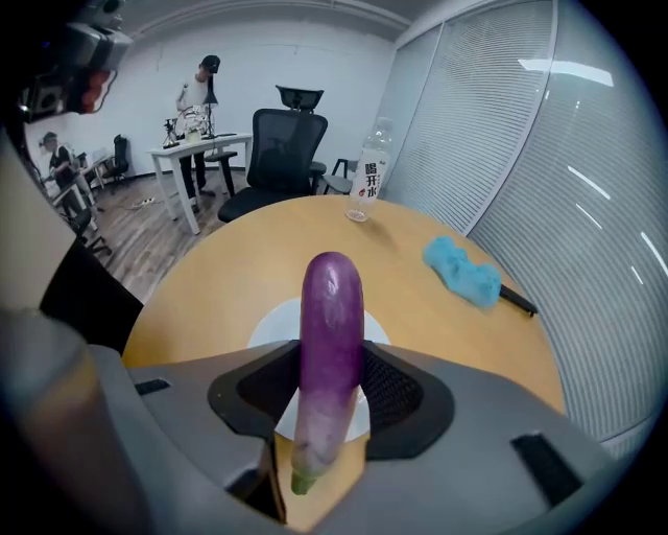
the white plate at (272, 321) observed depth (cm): 16
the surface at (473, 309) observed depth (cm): 25
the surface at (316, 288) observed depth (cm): 10
